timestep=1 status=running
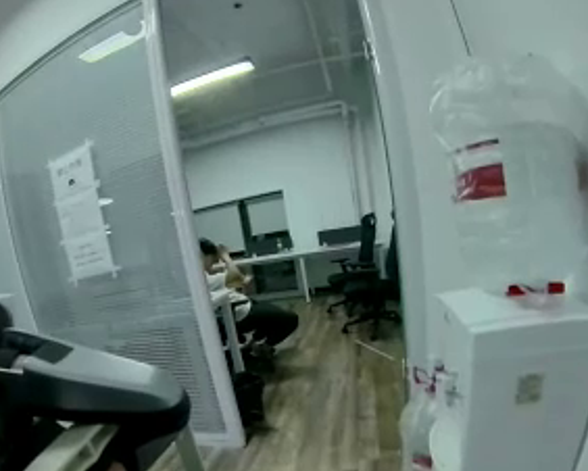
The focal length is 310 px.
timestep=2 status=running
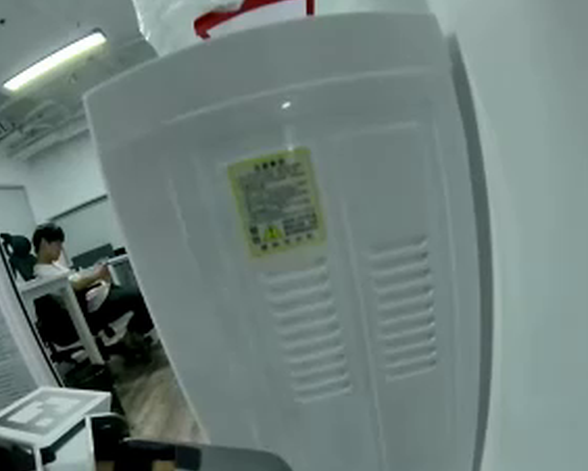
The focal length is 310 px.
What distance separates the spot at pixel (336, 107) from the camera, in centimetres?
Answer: 21.6cm
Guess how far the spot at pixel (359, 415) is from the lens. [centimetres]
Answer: 24.0cm
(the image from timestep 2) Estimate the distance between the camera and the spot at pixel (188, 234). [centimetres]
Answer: 21.7cm
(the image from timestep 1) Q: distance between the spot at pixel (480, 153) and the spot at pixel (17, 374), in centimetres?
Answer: 62.8cm
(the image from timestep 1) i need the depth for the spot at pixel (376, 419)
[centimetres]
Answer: 141.9cm
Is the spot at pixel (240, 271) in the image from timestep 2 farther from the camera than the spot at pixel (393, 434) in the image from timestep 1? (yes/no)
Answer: no
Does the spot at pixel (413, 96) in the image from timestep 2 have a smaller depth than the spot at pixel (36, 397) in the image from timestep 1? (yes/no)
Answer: no
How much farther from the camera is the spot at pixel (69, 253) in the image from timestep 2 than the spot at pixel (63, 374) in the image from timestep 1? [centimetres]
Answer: 445.8cm
